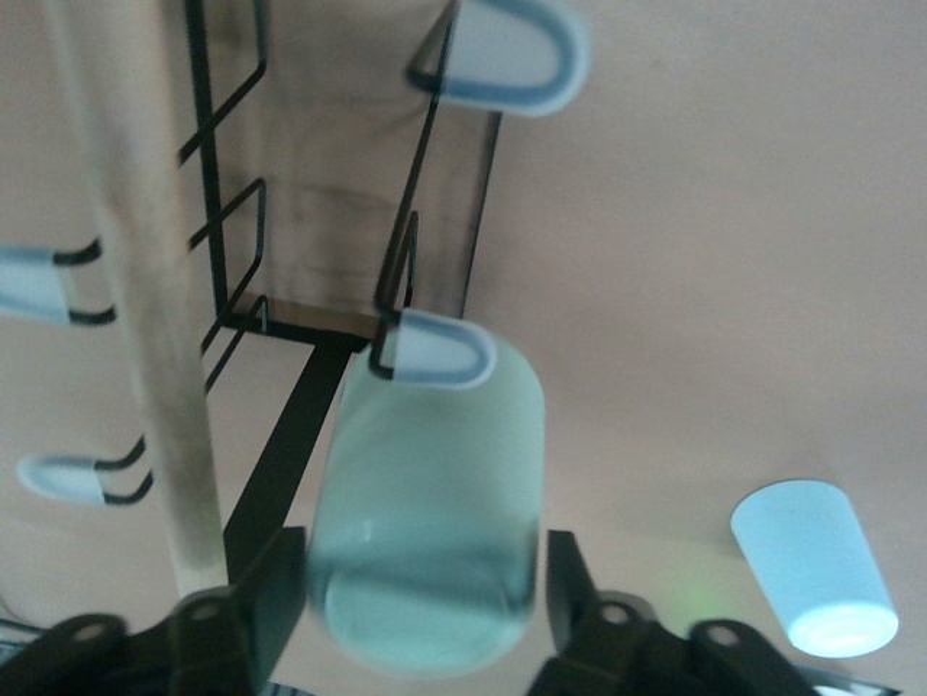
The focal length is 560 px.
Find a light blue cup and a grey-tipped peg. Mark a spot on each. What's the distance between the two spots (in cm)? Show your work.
Light blue cup: pixel (814, 564), depth ≈ 32.1 cm
Grey-tipped peg: pixel (435, 353), depth ≈ 14.0 cm
Gap across the image ≈ 24.2 cm
Depth gap = 32.1 - 14.0 = 18.1 cm
Straight-line distance = √(gap across the image² + depth gap²) = √(24.2² + 18.1²) = 30.2 cm
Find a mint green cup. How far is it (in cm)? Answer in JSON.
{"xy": [426, 509], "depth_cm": 12.7}
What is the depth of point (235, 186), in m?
0.269
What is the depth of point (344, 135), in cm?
25.2
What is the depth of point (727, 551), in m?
0.406
